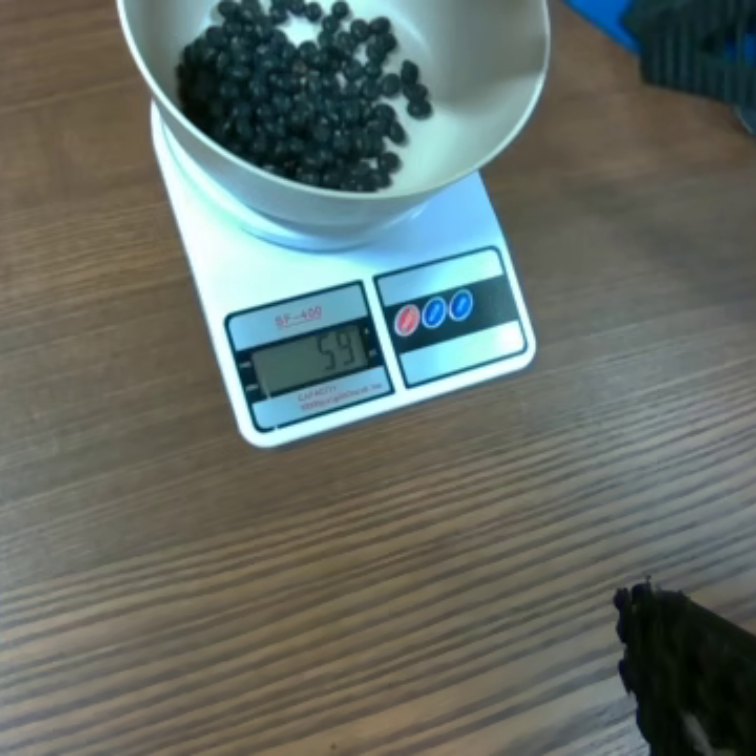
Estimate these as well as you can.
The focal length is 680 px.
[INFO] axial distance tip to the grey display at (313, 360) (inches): 8
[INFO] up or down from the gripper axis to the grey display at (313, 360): down
